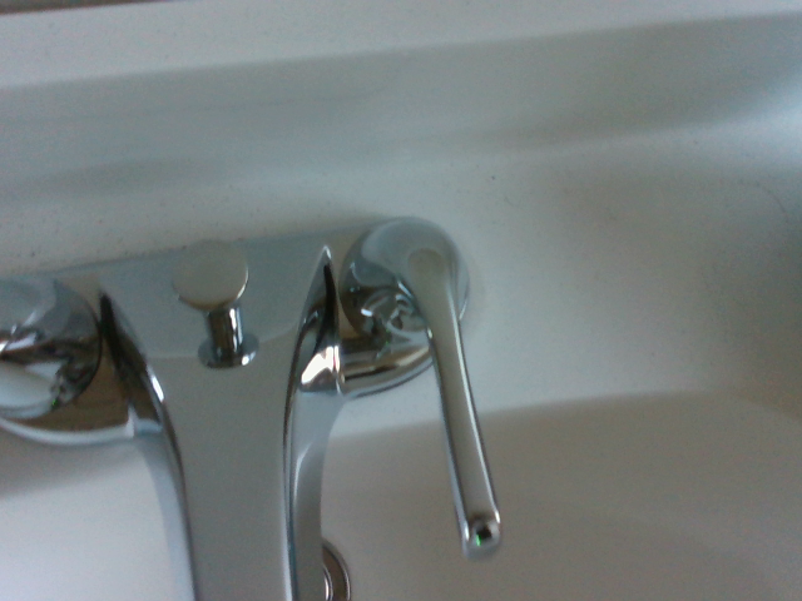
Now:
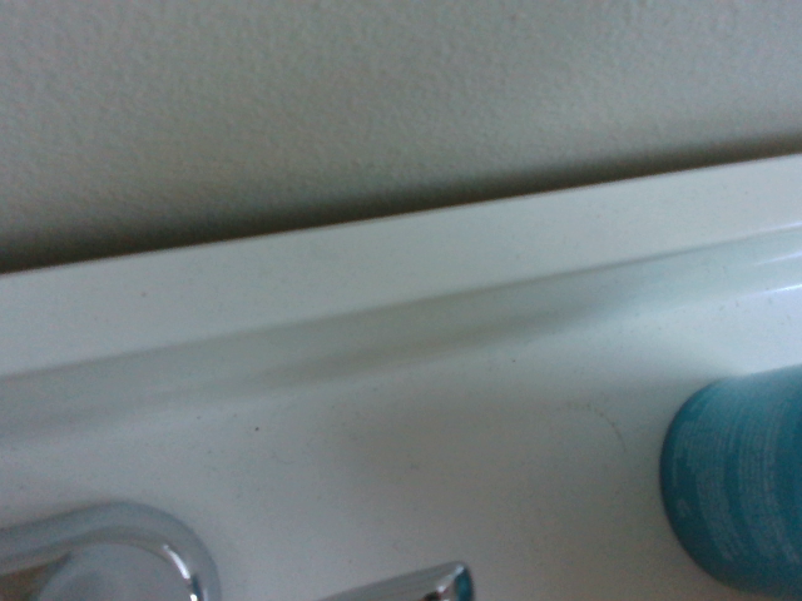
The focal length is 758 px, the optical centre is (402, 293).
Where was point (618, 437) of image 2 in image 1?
[782, 210]
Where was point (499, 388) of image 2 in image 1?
[683, 164]
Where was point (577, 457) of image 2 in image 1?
[746, 223]
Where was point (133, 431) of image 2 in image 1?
[403, 170]
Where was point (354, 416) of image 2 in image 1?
[565, 175]
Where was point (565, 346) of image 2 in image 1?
[740, 134]
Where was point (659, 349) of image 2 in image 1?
out of view
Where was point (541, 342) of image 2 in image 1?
[720, 130]
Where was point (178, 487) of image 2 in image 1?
[435, 213]
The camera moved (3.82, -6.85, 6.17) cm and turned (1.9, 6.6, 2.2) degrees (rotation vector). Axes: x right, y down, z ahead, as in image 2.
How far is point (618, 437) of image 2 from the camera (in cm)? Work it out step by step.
In image 1: (782, 210)
Lens distortion: small
Without the rotation = (782, 210) rotated by (-1.9, -6.6, -2.2) degrees = (675, 227)
Disparity in y = 227 - 437 = -210 px
Pixels from centre = 227 - 293 = -66 px
Depth = (focal length * move down - pixels from centre * move ahead) / disparity = (758 * (-6.85) - (-66) * 6.17) / (-210) = (-5192.3 - (-407.22)) / (-210) = -4785.08 / (-210) = 22.8 cm
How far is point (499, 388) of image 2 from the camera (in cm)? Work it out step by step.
In image 1: (683, 164)
Lens distortion: small
Without the rotation = (683, 164) rotated by (-1.9, -6.6, -2.2) degrees = (582, 185)
Disparity in y = 185 - 388 = -203 px
Pixels from centre = 185 - 293 = -108 px
Depth = (focal length * move down - pixels from centre * move ahead) / disparity = (758 * (-6.85) - (-108) * 6.17) / (-203) = (-5192.3 - (-666.36)) / (-203) = -4525.94 / (-203) = 22.3 cm
